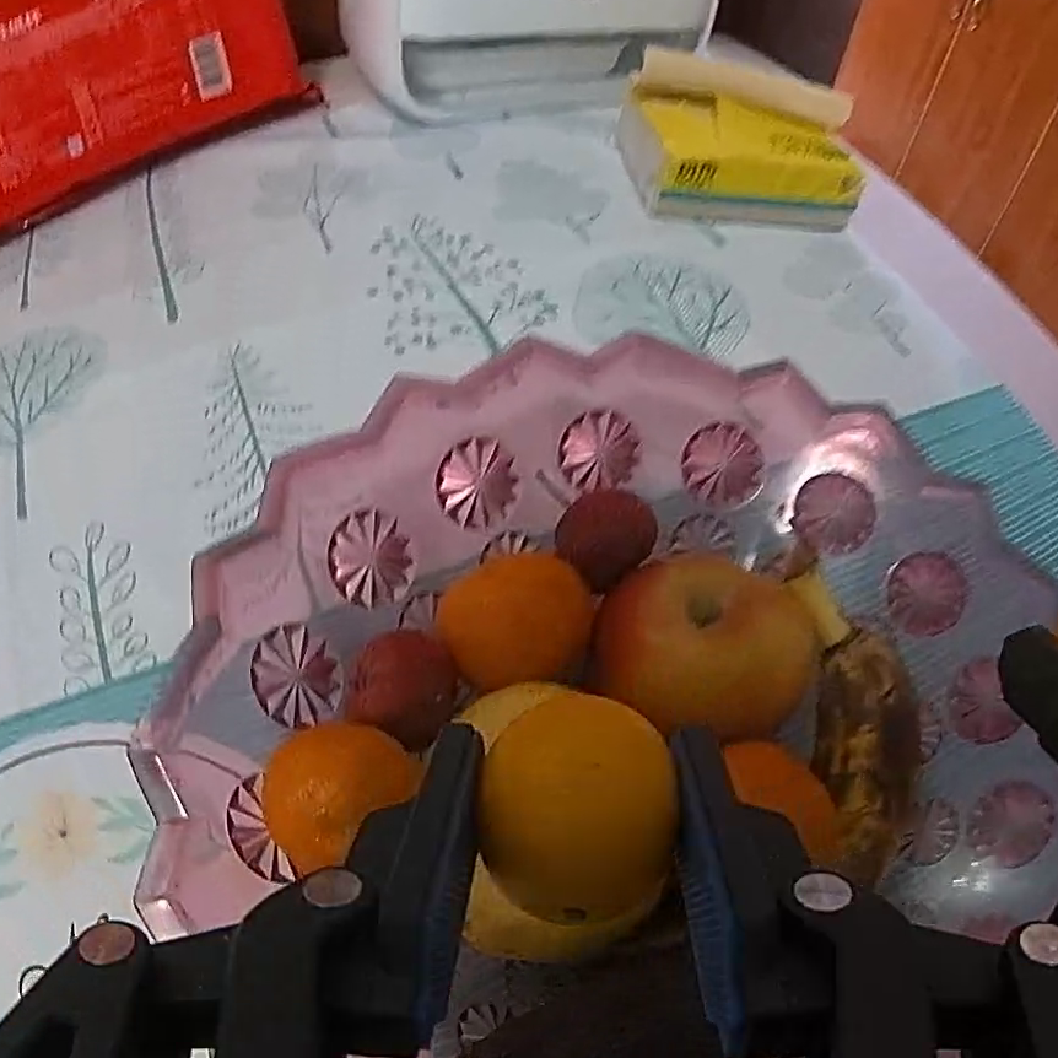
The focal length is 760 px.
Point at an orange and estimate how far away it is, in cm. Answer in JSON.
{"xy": [575, 802], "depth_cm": 9.5}
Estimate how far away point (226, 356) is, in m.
0.32
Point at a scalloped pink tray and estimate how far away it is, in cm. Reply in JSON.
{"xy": [322, 475], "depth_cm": 20.6}
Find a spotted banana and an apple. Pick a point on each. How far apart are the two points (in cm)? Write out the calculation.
Spotted banana: at (870, 728), depth ≈ 20.2 cm
Apple: at (707, 642), depth ≈ 19.8 cm
Offset across the image ≈ 5.7 cm
Depth offset = 20.2 − 19.8 = 0.4 cm
Straight-line distance = √(offset across the image² + depth offset²) = √(5.7² + 0.4²) = 5.7 cm
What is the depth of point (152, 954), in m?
0.07
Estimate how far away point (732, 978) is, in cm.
6.6
